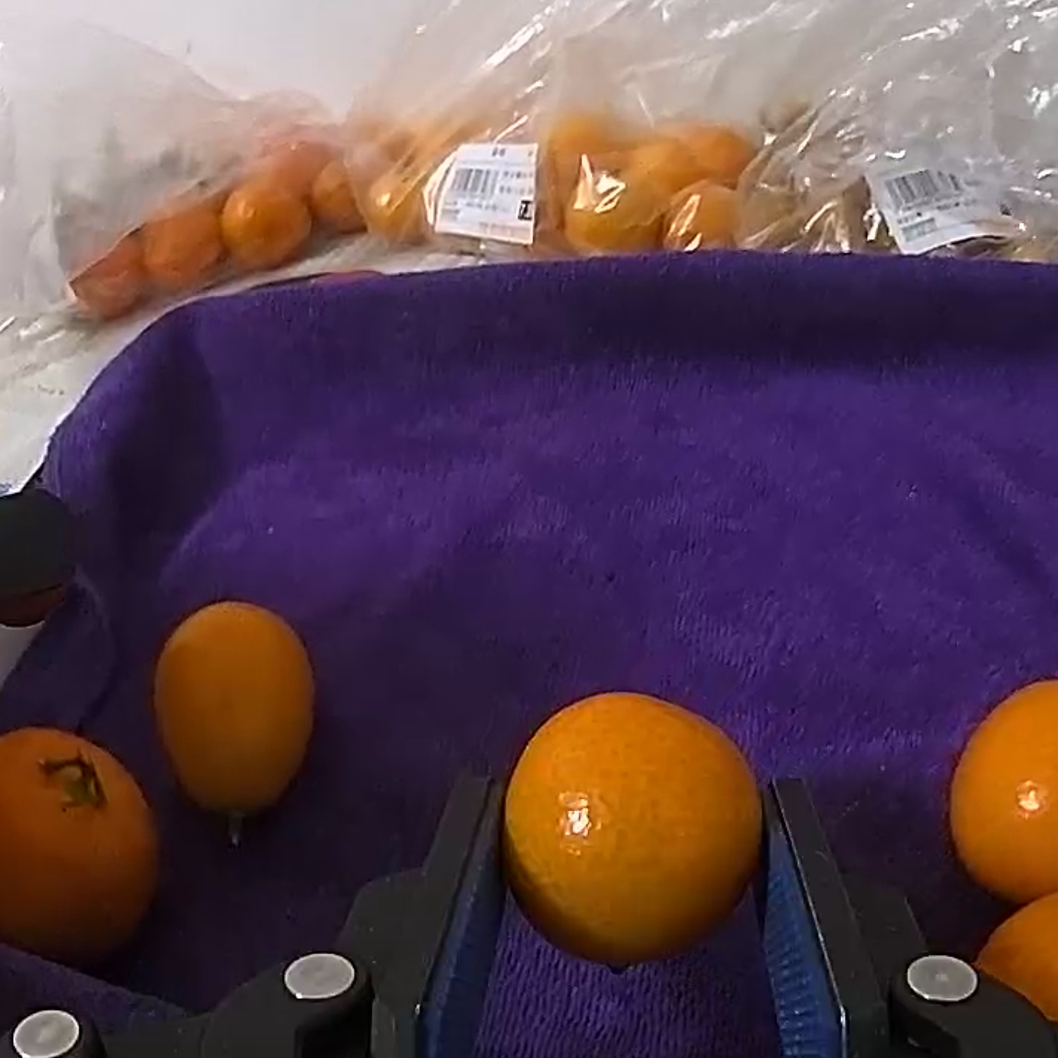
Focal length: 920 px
object width the orange ... 3.2 cm
viewer distance to the purple towel ... 21.1 cm
distance the purple towel @ (764, 482) to the orange @ (633, 828) ... 12.5 cm
